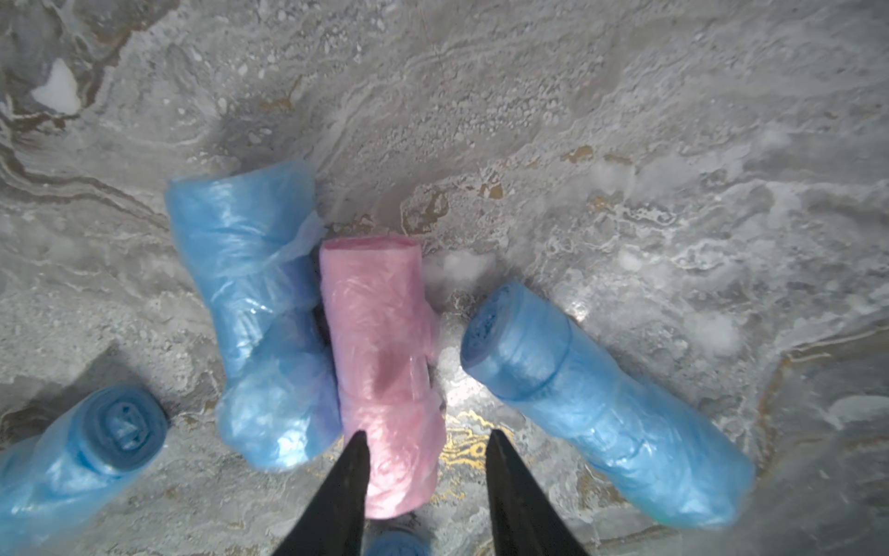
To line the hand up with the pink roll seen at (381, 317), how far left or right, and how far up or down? left 0.7 in and up 1.0 in
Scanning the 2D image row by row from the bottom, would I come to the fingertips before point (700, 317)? yes
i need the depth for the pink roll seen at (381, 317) 4.3 in
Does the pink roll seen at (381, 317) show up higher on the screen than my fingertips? yes
